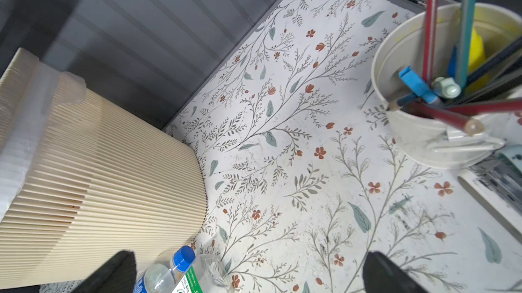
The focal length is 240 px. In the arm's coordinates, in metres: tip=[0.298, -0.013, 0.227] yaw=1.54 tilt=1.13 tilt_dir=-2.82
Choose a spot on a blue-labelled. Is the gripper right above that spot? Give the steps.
Blue-labelled: at (151, 288)
Where the gripper would land: (372, 273)
Gap right in the picture: about -0.305 m
Gap up in the picture: about -0.011 m
Picture right, in the arm's axes = (cos(yaw), sin(yaw)) = (cos(1.54), sin(1.54)) = (0.031, 1.000)
Picture up, in the arm's axes = (-sin(yaw), cos(yaw)) = (-1.000, 0.031)
Move = gap right * picture right + gap up * picture up = -0.305 * (0.031, 1.000) + (-0.011) * (-1.000, 0.031) = (0.002, -0.305) m
Goal = tip + move = (0.298, -0.013) + (0.002, -0.305) = (0.300, -0.318) m
Distance to move = sqrt(0.002^2 + (-0.305)^2) = 0.305 m
Lined up (within 0.02 m)? 0.305 >= 0.02, so no
